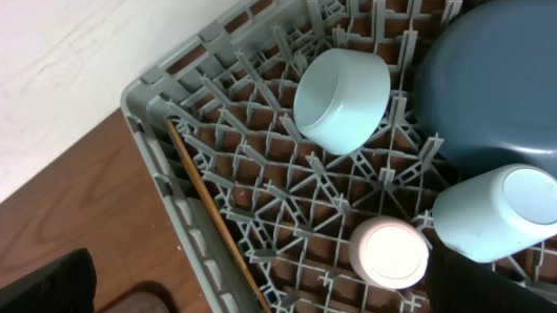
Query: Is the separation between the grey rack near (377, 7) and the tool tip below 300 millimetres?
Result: nope
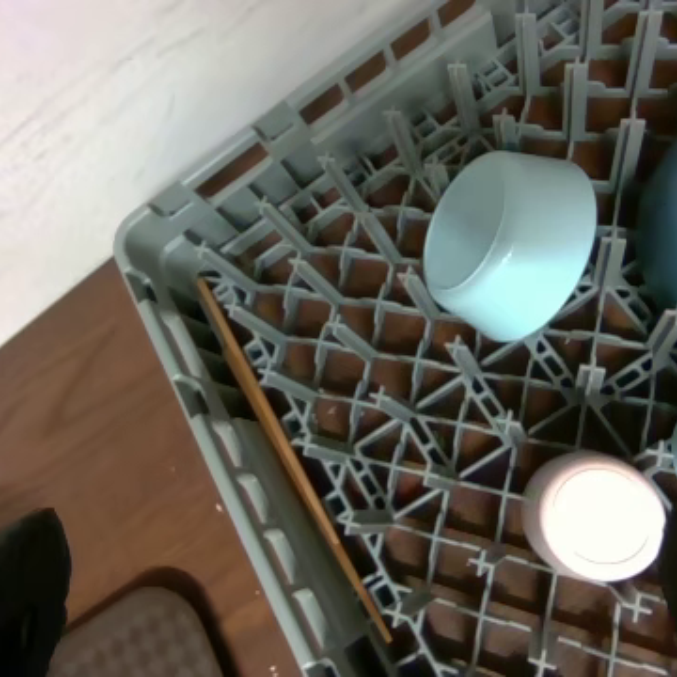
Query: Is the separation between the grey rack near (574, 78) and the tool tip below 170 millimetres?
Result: nope
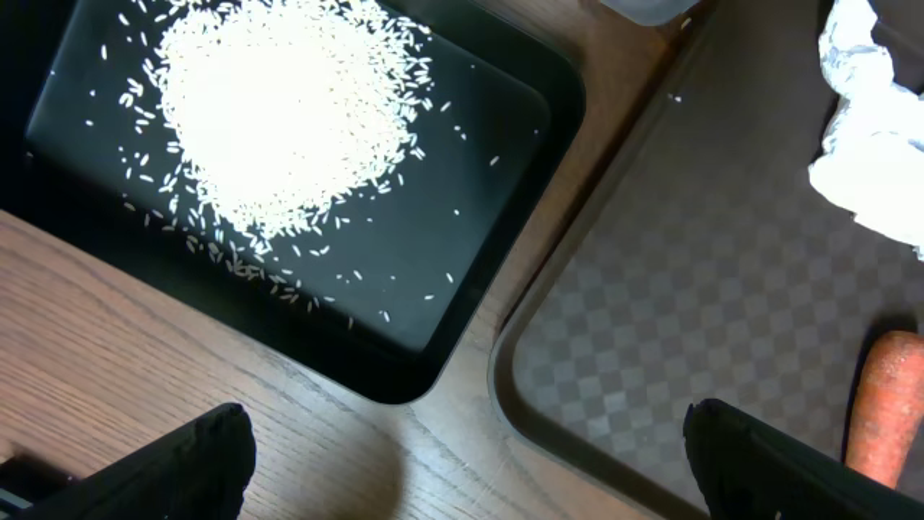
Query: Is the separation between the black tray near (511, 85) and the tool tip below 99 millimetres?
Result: nope
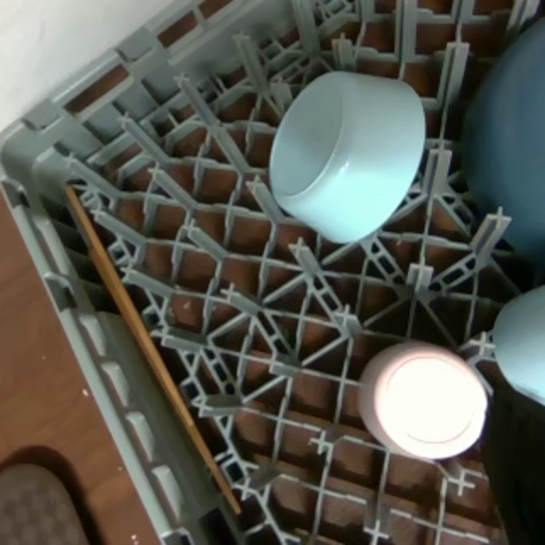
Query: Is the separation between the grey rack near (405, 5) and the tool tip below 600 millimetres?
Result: yep
